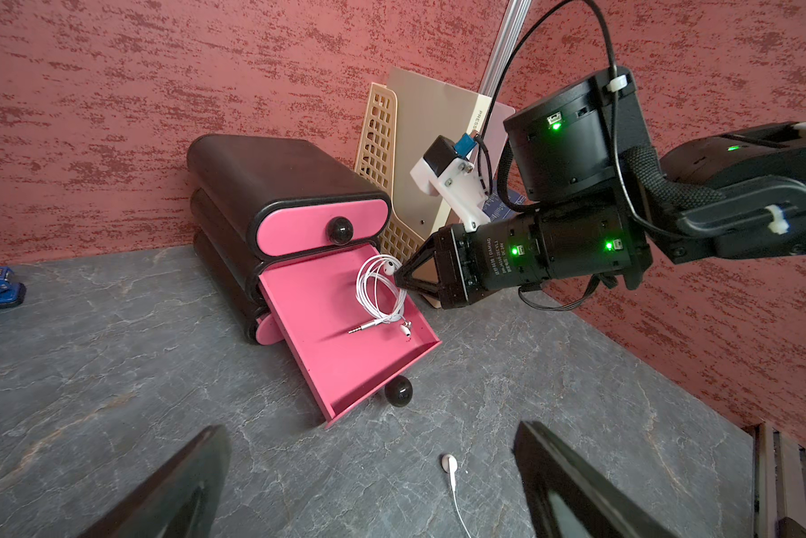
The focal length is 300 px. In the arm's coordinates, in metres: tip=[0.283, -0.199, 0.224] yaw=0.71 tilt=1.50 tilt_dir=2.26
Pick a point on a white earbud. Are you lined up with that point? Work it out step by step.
White earbud: pixel (449, 462)
Spot straight below the gripper: below the image
Error right in the image ≈ 0.131 m
Error up in the image ≈ 0.114 m
Image right, in the arm's axes = (cos(yaw), sin(yaw)) = (cos(0.71), sin(0.71)) = (0.758, 0.652)
Image up, in the arm's axes = (-sin(yaw), cos(yaw)) = (-0.652, 0.758)
Move = error right * image right + error up * image up = 0.131 * (0.758, 0.652) + 0.114 * (-0.652, 0.758) = (0.025, 0.172) m
New position = tip + move = (0.283, -0.199) + (0.025, 0.172) = (0.308, -0.027) m
Distance to move = sqrt(0.025^2 + 0.172^2) = 0.174 m
Lined up (within 0.02 m)? 0.174 >= 0.02, so no
